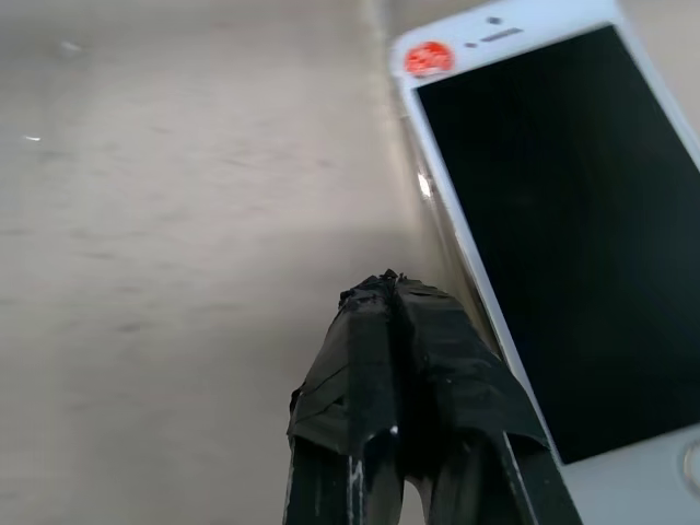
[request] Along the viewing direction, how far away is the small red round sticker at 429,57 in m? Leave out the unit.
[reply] 0.111
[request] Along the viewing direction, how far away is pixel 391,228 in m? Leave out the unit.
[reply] 0.104
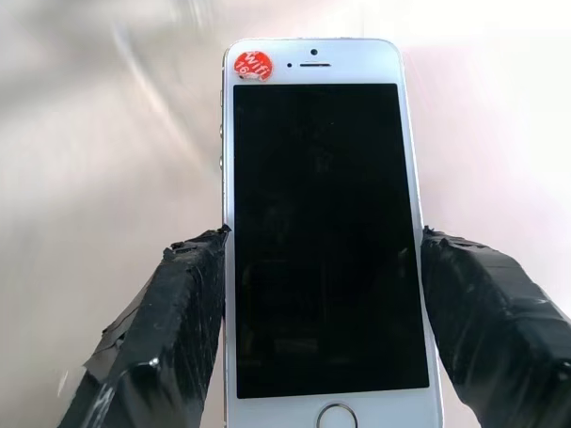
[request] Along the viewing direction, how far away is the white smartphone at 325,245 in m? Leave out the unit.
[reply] 0.099
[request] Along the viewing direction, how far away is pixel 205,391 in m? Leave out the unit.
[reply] 0.075
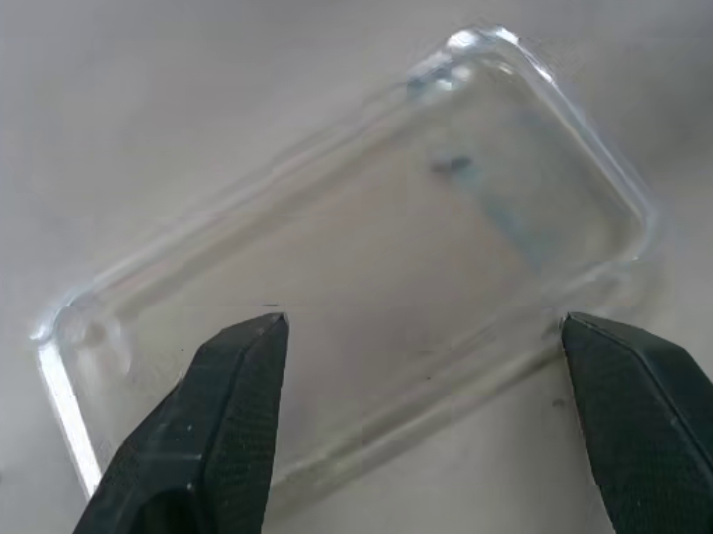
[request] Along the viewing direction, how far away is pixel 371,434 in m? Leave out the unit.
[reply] 0.101
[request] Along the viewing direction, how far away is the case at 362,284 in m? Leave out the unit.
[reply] 0.110
